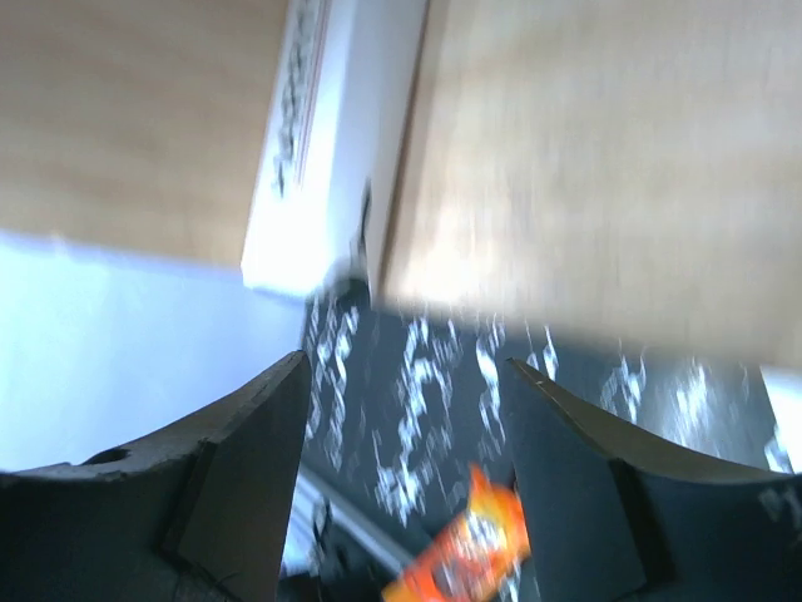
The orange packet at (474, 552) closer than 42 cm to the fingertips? Yes.
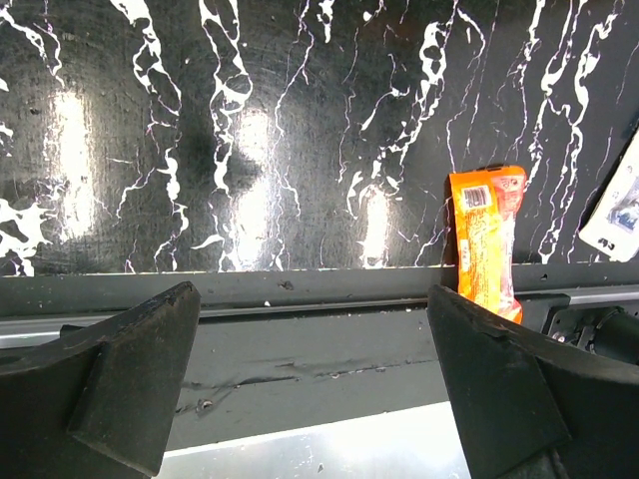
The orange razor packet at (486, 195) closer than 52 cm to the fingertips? Yes.
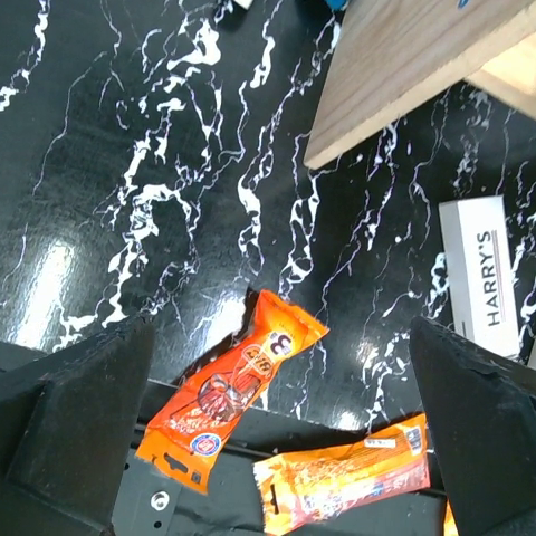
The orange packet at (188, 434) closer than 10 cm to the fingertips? No.
